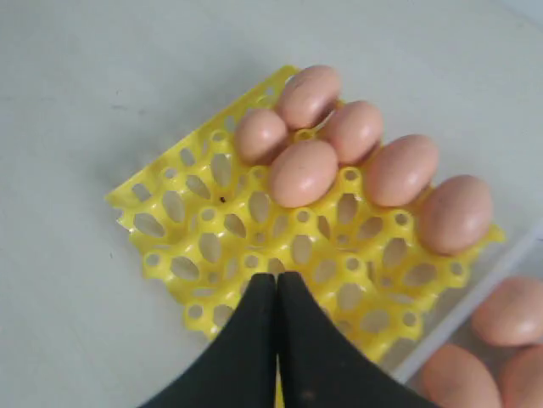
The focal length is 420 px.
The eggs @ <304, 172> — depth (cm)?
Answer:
28cm
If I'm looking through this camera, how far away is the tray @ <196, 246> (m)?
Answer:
0.29m
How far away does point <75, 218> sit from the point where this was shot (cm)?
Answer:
35cm
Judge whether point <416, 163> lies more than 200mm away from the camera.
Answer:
yes
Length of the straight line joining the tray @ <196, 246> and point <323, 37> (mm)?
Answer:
259mm
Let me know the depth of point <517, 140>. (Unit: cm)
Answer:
37cm
